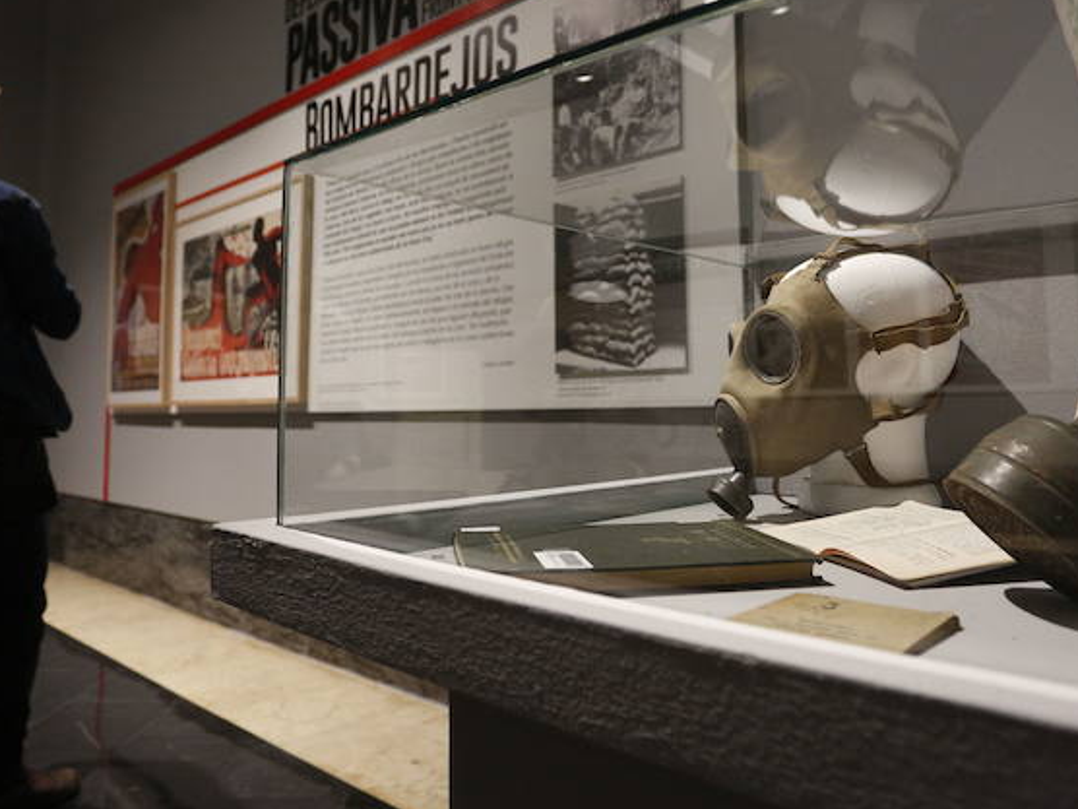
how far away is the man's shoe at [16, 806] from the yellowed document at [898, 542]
About 1550 mm.
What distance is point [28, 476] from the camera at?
Somewhere near 1617 mm.
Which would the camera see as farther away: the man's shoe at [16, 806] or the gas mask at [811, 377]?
The man's shoe is the more distant one.
